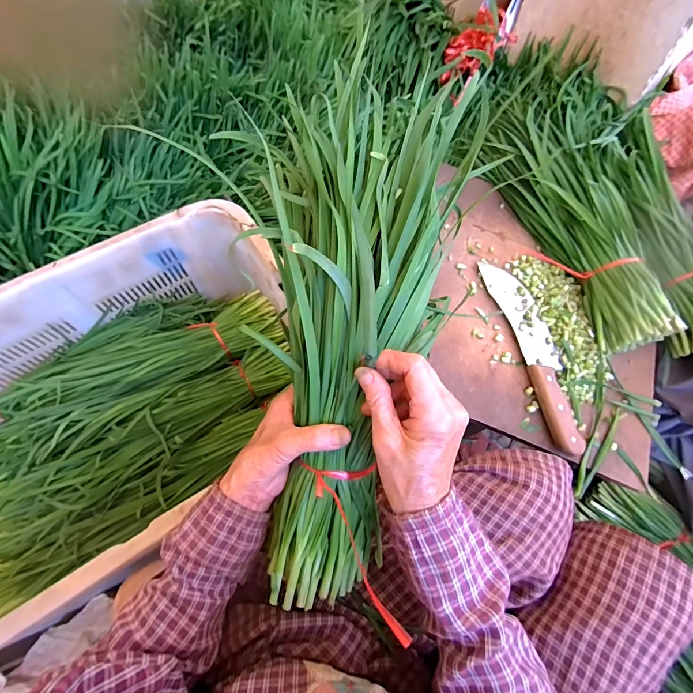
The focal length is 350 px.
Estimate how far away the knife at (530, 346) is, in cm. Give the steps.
Opposite edges: (492, 265), (580, 457)
True span parallel to the image plane ~ 30.2 cm
Span in the image = sqrt((580 - 492)**2 + (457 - 265)**2) = 211 px
Distance from the camera = focal length * true span / span in the image = 350 * 30.2 / 211 = 50.1 cm
